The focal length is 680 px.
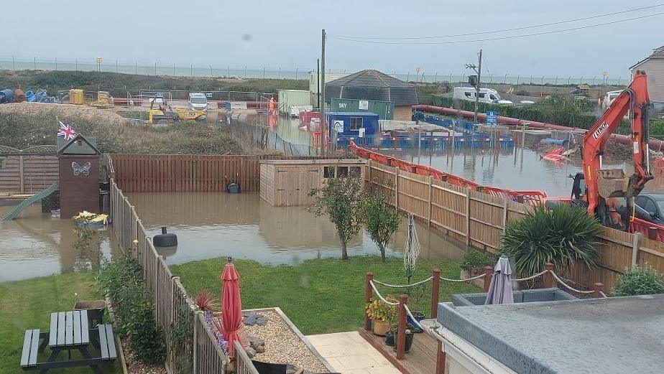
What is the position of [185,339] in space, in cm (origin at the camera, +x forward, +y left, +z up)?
(894, 192, -201)

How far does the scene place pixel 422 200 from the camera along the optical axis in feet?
75.9

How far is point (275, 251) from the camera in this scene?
63.5ft

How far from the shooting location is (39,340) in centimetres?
1060

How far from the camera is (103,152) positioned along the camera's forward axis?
3058 centimetres

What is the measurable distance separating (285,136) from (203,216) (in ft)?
80.1

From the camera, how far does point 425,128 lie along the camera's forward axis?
51.5 metres

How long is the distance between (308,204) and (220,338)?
56.4 ft

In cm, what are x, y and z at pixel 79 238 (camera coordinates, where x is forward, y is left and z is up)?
(1842, 682, -140)

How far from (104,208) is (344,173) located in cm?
904

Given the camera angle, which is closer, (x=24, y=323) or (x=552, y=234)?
(x=24, y=323)

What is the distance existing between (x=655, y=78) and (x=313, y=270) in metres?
49.4

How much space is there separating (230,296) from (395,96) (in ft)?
177

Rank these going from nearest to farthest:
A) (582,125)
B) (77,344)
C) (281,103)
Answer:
1. (77,344)
2. (582,125)
3. (281,103)

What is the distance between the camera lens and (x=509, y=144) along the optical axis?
46.6 meters

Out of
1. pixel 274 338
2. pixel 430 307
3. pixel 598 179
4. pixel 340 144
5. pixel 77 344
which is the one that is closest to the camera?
pixel 77 344

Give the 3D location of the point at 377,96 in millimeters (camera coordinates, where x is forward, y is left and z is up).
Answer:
(62312, -4169, 8273)

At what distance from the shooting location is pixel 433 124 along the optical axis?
57.0 metres

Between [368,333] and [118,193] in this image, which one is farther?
[118,193]

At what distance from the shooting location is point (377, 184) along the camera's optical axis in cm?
2684

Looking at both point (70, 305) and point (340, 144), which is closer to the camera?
point (70, 305)

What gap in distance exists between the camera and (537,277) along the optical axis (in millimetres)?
14633

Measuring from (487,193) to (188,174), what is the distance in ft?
43.6
